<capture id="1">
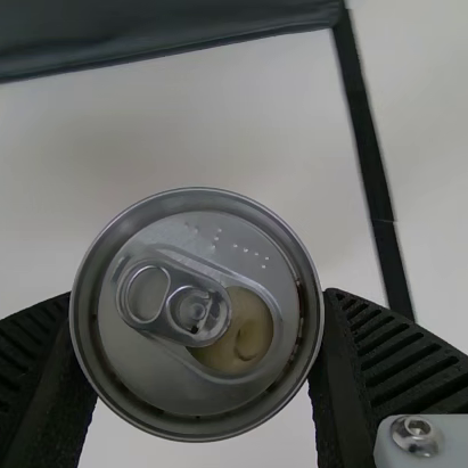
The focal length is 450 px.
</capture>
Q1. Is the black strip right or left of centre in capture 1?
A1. right

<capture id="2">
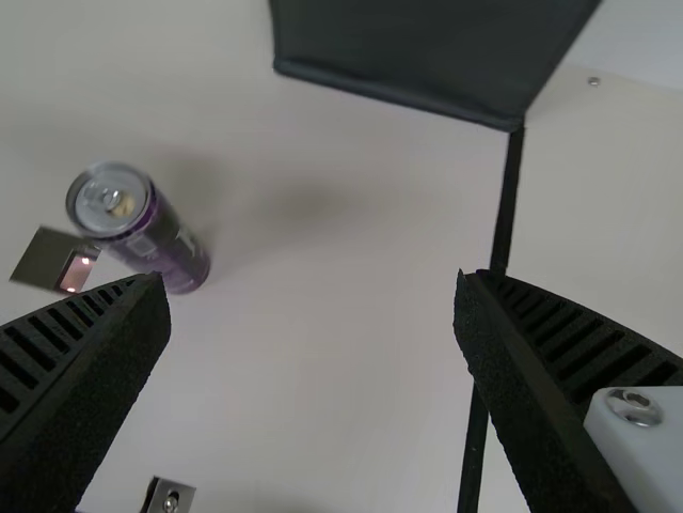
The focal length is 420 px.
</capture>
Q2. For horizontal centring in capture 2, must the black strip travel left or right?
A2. left

